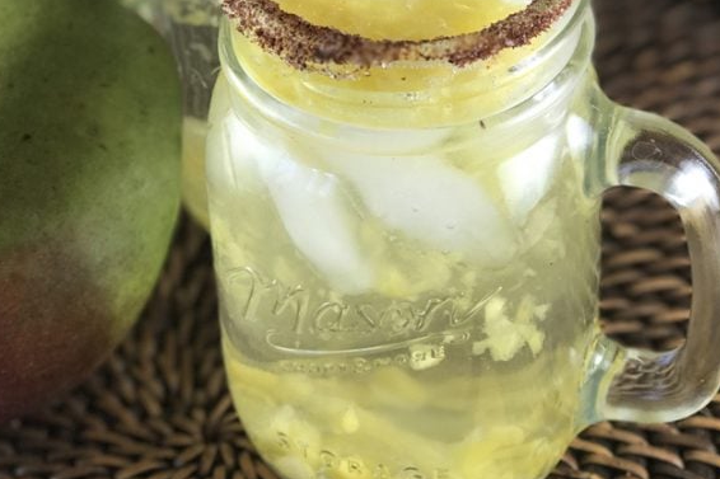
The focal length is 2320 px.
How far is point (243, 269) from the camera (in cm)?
47.6
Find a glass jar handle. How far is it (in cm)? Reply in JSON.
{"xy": [710, 272], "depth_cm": 46.9}
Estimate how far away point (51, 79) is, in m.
0.514
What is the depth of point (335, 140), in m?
0.445
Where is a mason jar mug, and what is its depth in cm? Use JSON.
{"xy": [433, 192], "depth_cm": 44.5}
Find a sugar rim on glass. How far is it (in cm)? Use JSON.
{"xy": [391, 51], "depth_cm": 42.1}
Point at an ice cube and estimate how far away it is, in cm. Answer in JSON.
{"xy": [430, 205], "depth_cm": 44.6}
